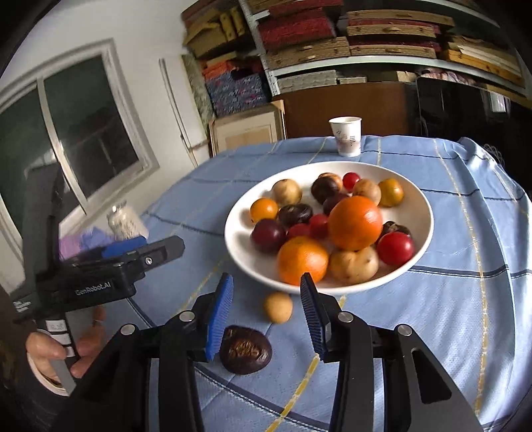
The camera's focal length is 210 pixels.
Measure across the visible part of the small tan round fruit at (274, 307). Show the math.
True size ≈ 2.6 cm
Edges: (263, 307), (293, 307)
Apparent size = 293 - 263 = 30 px
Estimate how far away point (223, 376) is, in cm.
14.0
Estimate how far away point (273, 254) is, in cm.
22.5
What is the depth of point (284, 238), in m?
0.219
